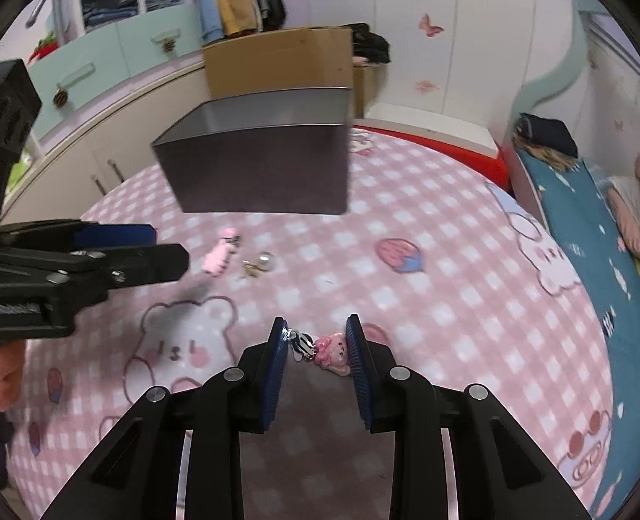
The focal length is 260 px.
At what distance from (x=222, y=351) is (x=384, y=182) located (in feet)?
0.571

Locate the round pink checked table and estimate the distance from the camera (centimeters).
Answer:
[465, 286], 14.0 centimeters

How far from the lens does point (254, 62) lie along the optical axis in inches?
24.28

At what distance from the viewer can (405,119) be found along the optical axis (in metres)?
1.056

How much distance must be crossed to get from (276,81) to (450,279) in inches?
31.17

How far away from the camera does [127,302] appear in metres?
0.145

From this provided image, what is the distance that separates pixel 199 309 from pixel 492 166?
48.28 inches

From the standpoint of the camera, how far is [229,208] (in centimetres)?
19.1

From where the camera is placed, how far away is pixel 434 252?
15.8 centimetres

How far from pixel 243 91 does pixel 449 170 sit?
2.615ft

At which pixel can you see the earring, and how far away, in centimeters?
(262, 264), 16.0 centimeters

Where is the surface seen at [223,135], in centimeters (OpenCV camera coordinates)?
(-6.0, -7.7, 14.0)

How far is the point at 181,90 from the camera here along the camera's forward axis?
2.149ft

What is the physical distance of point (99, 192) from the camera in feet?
1.684

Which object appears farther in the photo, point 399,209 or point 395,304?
point 399,209

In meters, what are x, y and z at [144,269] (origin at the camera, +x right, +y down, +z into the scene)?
(-0.074, 0.004, 0.092)

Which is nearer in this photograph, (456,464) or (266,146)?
(456,464)

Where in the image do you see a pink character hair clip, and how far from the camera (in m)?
[329,352], 0.120 m

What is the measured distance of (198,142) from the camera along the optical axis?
14.4cm

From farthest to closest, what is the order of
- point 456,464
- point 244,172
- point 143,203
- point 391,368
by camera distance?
point 143,203, point 244,172, point 391,368, point 456,464
